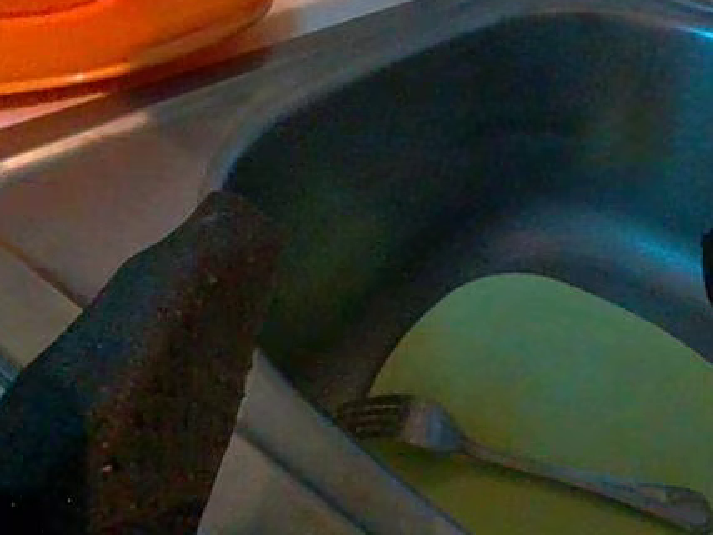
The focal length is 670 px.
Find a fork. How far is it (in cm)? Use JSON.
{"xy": [517, 455], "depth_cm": 30.6}
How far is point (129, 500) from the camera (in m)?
0.06
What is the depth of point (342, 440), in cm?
13.5
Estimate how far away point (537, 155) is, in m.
0.43
